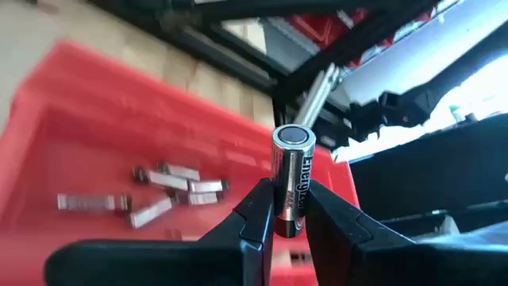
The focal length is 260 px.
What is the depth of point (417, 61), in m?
2.503
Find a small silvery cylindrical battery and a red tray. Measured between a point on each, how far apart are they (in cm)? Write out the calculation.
Small silvery cylindrical battery: at (294, 137), depth ≈ 8.6 cm
Red tray: at (101, 120), depth ≈ 18.5 cm
Difference across the image ≈ 12.6 cm
Depth difference = 18.5 - 8.6 = 9.9 cm
Straight-line distance = √(difference across the image² + depth difference²) = √(12.6² + 9.9²) = 16.0 cm
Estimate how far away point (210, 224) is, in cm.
26.2
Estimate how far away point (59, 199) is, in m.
0.187
